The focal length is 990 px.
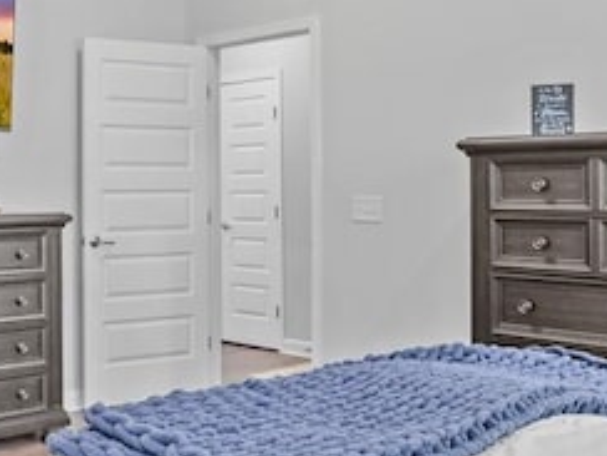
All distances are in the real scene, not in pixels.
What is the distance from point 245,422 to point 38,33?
3693 mm

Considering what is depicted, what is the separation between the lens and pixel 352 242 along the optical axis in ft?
16.0

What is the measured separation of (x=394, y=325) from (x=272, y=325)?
2678 millimetres

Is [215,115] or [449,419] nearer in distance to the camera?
[449,419]

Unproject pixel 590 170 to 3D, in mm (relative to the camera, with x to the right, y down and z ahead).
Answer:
(917, -193, 3440)

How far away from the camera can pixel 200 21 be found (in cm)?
560

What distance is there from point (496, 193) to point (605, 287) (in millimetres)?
491

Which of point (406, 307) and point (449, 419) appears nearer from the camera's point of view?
point (449, 419)

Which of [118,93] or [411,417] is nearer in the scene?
[411,417]

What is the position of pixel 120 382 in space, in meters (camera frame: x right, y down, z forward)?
(-0.96, 0.81, 5.15)

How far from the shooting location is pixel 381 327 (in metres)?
4.76

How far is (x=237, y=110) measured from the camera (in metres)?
7.49

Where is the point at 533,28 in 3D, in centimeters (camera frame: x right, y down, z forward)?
(92, -82, 424)

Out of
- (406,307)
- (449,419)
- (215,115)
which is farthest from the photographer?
(215,115)

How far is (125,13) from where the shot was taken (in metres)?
5.35

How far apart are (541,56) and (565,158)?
88 cm

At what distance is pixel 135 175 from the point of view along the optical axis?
517 cm

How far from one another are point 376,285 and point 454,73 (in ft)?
3.40

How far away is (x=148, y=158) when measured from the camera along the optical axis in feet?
17.1

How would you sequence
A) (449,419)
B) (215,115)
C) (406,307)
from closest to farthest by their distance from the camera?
1. (449,419)
2. (406,307)
3. (215,115)

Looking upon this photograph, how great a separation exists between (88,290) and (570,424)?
3.61 metres

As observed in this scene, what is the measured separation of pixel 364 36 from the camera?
481cm

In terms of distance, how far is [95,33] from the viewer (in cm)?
518
